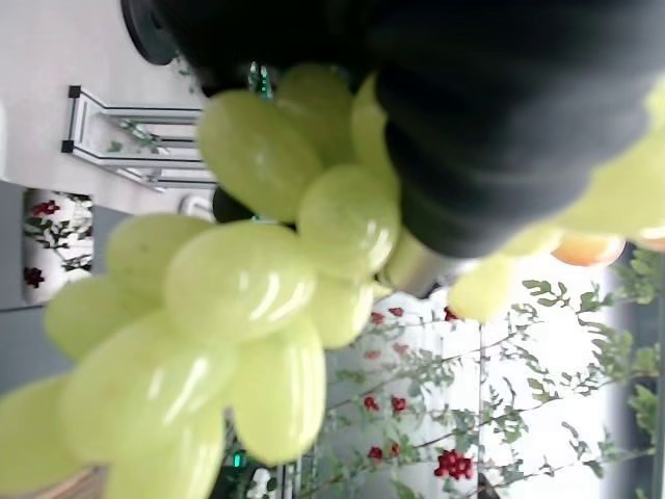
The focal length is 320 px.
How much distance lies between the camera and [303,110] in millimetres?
83

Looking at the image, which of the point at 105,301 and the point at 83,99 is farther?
the point at 83,99

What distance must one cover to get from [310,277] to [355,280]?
1.4 centimetres

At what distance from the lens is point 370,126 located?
0.07 m

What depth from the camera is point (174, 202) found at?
1.34m

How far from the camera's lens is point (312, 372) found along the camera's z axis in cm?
7.9

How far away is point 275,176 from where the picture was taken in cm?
7.7

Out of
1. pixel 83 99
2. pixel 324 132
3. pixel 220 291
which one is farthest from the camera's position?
pixel 83 99

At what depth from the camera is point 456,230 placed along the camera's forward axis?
67 mm

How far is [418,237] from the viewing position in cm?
7.4

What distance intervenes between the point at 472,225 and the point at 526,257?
0.126ft

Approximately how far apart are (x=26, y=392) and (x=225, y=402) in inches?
1.54

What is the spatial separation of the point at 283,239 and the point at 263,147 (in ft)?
0.08

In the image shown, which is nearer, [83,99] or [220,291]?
[220,291]

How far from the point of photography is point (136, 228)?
82 millimetres

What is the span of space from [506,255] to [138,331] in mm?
92

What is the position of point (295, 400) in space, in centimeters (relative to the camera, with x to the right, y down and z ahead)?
(-1.0, 3.1, 7.5)

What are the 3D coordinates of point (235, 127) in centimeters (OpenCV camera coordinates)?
(-2.4, -3.3, 7.7)

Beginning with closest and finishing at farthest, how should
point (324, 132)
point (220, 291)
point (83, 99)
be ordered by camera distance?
1. point (220, 291)
2. point (324, 132)
3. point (83, 99)

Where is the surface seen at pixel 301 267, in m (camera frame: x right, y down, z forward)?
(-0.008, 0.000, 0.071)

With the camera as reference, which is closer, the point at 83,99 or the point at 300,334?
the point at 300,334

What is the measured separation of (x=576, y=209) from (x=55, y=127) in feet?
3.94

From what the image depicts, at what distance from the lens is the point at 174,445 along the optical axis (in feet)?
0.22
